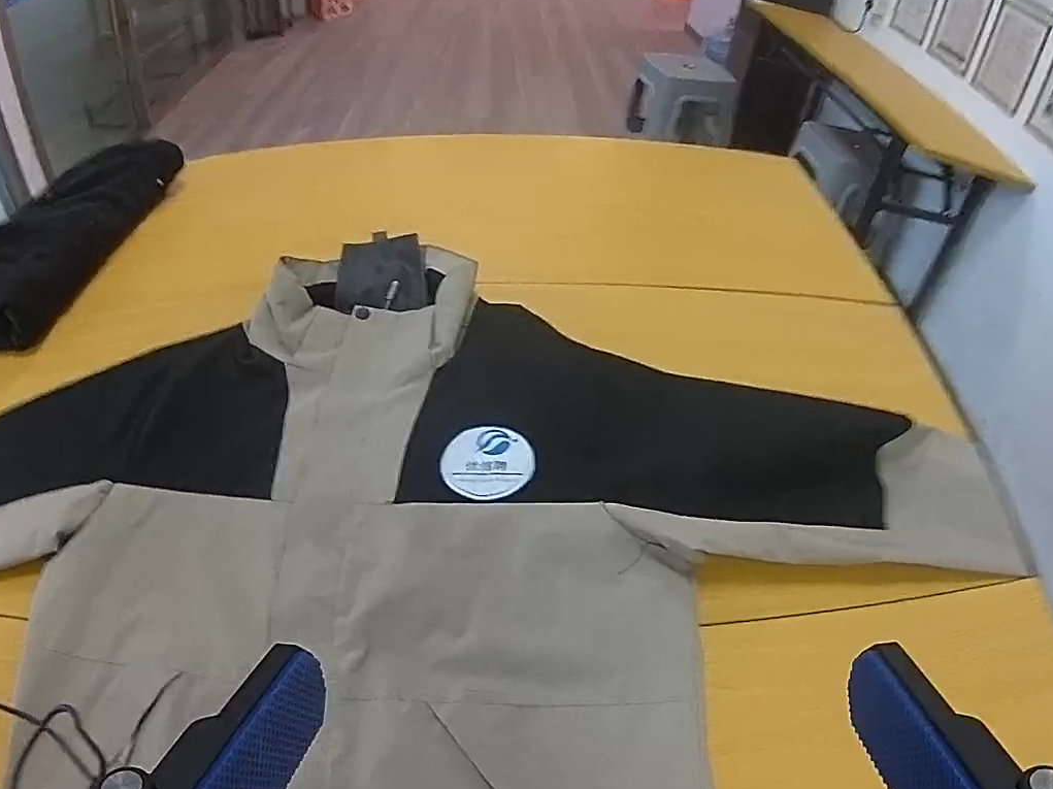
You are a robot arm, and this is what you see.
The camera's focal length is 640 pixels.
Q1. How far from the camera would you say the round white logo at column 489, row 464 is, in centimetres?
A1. around 54.3 cm

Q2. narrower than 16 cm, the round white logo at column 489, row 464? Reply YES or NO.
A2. YES

